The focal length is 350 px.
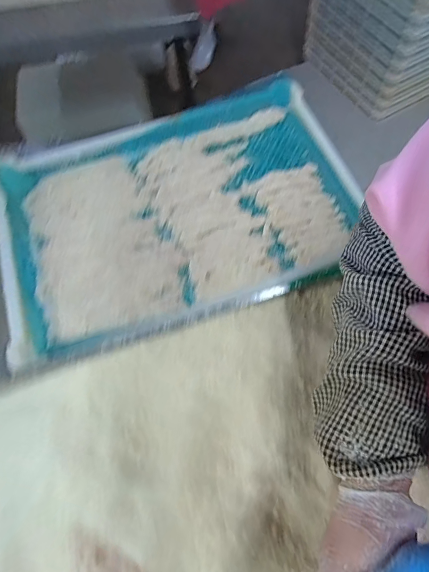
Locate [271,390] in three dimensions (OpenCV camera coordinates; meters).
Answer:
(0.075, 0.135, 0.446)

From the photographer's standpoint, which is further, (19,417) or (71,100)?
(71,100)

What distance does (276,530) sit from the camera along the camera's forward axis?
40.8 centimetres

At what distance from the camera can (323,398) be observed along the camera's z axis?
0.324 meters

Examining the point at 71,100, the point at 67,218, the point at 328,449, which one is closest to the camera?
the point at 328,449

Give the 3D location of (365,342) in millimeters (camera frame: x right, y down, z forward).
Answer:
(130, 48, 285)

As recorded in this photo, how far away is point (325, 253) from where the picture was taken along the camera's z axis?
54.6 centimetres

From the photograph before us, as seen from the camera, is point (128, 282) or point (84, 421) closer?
point (84, 421)

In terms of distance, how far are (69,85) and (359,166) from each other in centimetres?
146.6

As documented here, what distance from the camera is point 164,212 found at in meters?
0.626

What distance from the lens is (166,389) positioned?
464 mm

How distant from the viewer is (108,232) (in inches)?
24.61

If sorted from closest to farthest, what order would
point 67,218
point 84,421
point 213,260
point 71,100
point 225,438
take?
point 225,438 < point 84,421 < point 213,260 < point 67,218 < point 71,100

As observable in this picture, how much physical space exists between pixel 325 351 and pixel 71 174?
1.819 ft

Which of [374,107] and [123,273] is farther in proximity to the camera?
[374,107]

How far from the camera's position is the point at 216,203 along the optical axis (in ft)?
2.027

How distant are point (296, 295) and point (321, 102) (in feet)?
5.317

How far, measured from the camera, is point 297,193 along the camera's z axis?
0.615 m

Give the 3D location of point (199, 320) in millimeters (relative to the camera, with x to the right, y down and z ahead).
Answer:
(-18, 47, 485)

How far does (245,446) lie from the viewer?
1.406 feet

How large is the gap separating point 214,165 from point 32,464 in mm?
539

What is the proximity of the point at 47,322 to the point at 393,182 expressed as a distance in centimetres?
52.0

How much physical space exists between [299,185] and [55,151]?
1.494 ft
